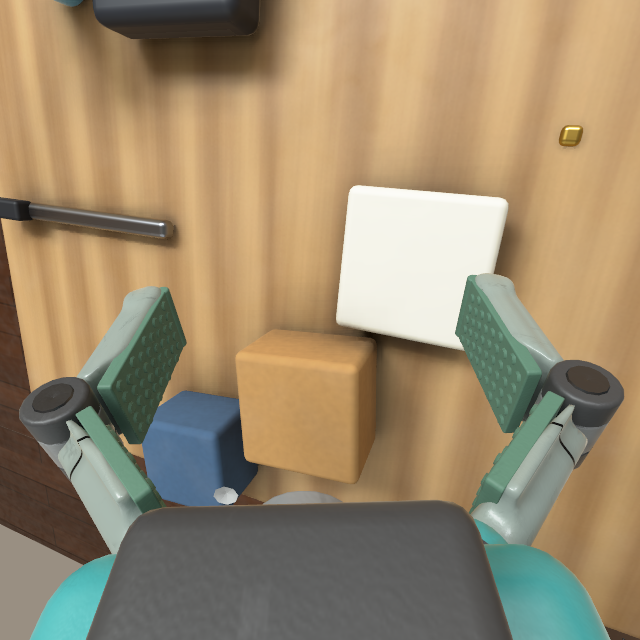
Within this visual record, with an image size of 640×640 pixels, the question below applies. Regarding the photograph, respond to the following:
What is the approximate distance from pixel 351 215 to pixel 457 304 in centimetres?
7.7

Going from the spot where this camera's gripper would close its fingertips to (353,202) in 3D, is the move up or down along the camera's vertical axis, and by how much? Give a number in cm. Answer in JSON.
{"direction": "up", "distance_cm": 6.2}

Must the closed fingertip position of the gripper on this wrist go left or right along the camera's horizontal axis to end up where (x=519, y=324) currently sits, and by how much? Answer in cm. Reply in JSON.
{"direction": "right", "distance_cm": 5.4}

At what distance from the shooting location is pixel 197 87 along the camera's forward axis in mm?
262

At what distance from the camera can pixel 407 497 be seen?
0.294m

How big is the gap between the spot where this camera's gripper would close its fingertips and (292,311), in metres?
0.149

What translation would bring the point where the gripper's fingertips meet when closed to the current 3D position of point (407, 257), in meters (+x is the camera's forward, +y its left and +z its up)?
(0.085, -0.049, 0.031)

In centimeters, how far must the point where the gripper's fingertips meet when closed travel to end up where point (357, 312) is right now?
10.7

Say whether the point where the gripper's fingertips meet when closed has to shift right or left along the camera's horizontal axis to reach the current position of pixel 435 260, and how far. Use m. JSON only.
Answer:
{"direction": "right", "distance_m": 0.064}

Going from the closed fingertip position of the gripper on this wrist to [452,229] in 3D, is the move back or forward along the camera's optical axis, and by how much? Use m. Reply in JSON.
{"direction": "forward", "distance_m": 0.073}

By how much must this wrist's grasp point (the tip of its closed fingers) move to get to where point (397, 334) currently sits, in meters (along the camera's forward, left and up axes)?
(0.100, -0.047, -0.013)

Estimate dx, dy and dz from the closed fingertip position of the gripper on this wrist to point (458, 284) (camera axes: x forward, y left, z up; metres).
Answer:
(0.079, -0.076, 0.015)

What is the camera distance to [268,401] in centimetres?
24.5

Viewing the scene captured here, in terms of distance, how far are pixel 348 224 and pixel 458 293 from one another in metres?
0.073

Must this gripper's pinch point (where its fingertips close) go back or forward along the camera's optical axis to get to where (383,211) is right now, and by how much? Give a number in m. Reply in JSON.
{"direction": "forward", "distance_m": 0.082}

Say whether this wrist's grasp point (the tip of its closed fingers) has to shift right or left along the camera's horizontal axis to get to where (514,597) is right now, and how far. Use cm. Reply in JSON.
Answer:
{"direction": "right", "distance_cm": 2.3}

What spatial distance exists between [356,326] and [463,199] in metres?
0.093

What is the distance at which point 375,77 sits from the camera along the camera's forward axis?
0.735ft

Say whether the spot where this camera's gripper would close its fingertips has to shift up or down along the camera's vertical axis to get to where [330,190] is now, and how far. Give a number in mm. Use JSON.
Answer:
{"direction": "up", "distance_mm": 78}

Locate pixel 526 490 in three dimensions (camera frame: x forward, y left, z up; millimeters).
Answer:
(75, -39, -32)
